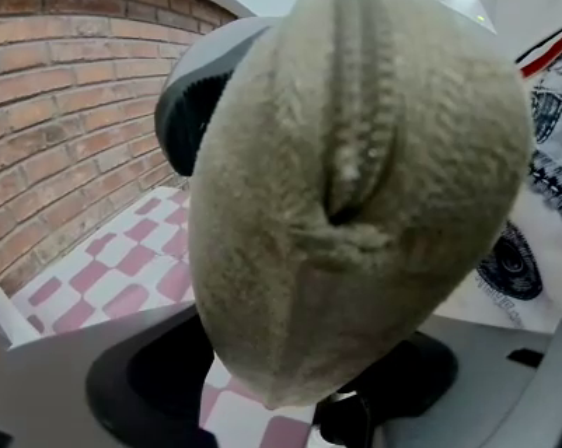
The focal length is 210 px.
distance the case at 358,185 and the point at 302,297
In centimetres, please. No need to be exact.

~4 cm

Estimate the distance from the camera to the point at 105,100. In centimetres, please. No need to be exact.

~38 cm

I want to know how far the case at 358,185 is from the camera. In centimetres, please. No need to be exact.

~5 cm

So how far away from us is the point at 426,241 in this picture in centimetres? No need to be exact.

~5 cm

Along the camera's optical axis, how much farther is the point at 145,114 than the point at 122,81 in centimetres? No need to be exact.

~12 cm

